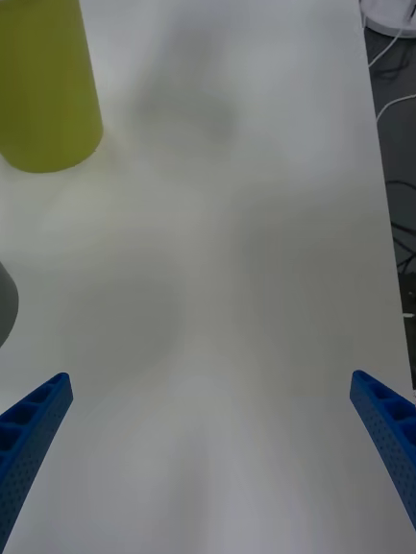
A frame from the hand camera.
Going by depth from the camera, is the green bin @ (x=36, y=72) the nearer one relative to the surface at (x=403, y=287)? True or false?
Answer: true
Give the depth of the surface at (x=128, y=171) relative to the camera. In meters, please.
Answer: ~0.544 m
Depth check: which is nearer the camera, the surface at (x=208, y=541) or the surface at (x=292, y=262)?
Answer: the surface at (x=208, y=541)
